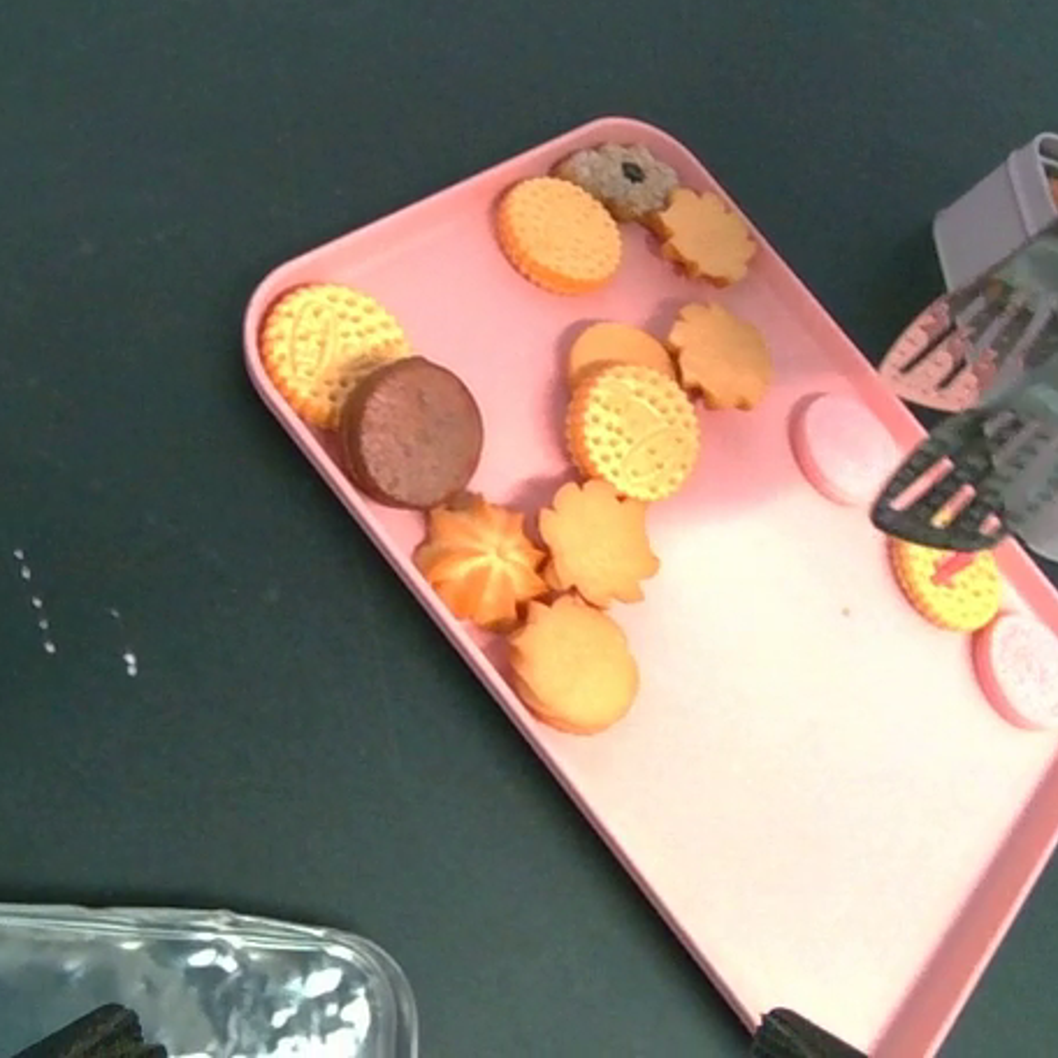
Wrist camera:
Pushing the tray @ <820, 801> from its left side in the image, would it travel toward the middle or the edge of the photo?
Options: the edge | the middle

the edge

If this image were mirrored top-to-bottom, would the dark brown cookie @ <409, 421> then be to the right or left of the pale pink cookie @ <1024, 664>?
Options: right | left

left

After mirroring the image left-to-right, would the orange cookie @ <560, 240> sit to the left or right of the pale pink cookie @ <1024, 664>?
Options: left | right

right

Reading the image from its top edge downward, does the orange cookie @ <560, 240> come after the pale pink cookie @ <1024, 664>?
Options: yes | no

no

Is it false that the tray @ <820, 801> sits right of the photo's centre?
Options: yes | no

no

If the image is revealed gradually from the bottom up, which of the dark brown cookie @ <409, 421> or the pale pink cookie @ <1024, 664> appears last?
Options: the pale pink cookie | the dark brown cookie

the dark brown cookie

